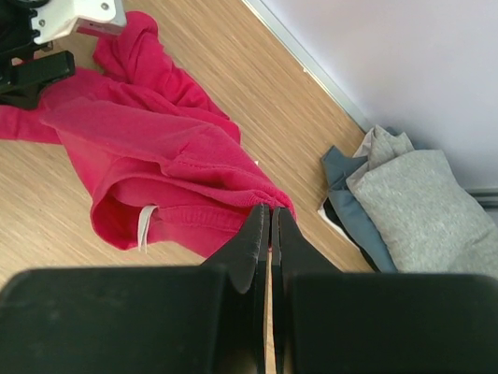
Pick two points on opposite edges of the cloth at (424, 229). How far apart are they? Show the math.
Real size ≈ 14.3 cm
Endpoints: (390, 251), (473, 199)
Size in pixels = √((473 − 390)² + (251 − 199)²) = 98 px
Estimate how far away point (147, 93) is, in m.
0.441
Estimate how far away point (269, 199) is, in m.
0.167
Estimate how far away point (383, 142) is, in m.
0.559
